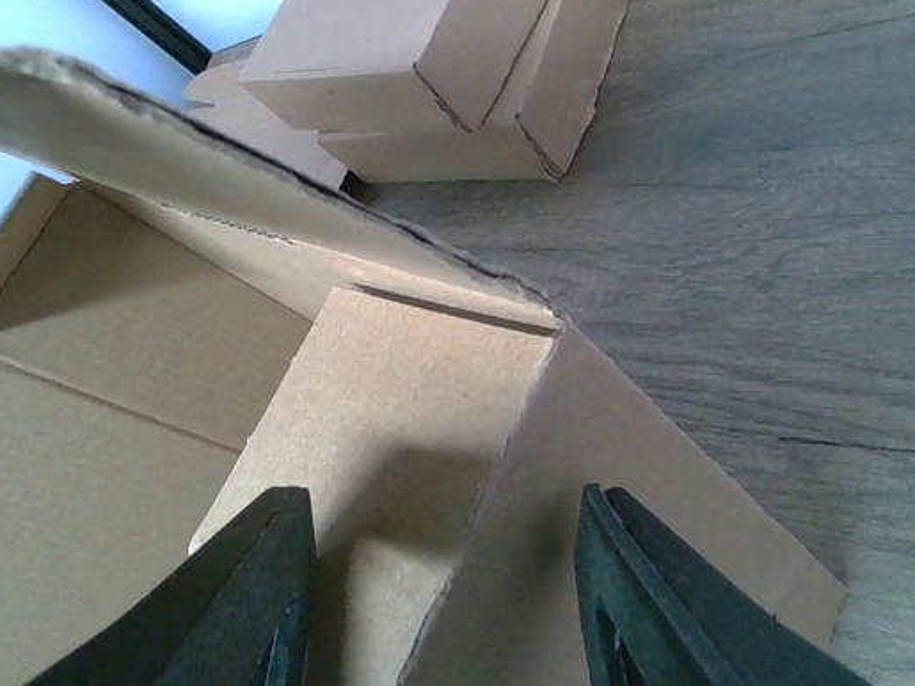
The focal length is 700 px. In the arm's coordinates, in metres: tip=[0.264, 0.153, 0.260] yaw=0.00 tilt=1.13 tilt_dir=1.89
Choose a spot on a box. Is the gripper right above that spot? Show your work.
Box: pixel (398, 29)
Where the gripper would land: (445, 527)
Error right in the picture: about -0.107 m
Error up in the picture: about 0.319 m
Picture right, in the arm's axes = (cos(yaw), sin(yaw)) = (cos(0.00), sin(0.00)) = (1.000, 0.000)
Picture up, in the arm's axes = (-sin(yaw), cos(yaw)) = (0.000, 1.000)
Move = error right * picture right + error up * picture up = -0.107 * (1.000, 0.000) + 0.319 * (0.000, 1.000) = (-0.107, 0.319) m
Goal = tip + move = (0.264, 0.153) + (-0.107, 0.319) = (0.157, 0.472) m
Distance to move = sqrt((-0.107)^2 + 0.319^2) = 0.336 m
Lined up (within 0.02 m)? 0.336 >= 0.02, so no
